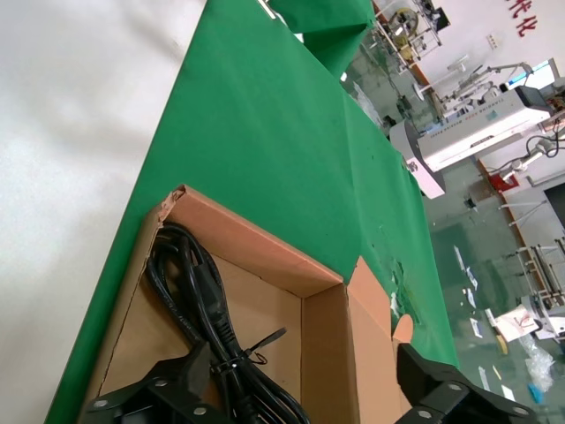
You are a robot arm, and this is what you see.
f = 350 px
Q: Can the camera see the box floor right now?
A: Yes.
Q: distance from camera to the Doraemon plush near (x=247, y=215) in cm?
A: Not in the image.
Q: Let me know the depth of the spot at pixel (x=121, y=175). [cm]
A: About 24.8 centimeters.
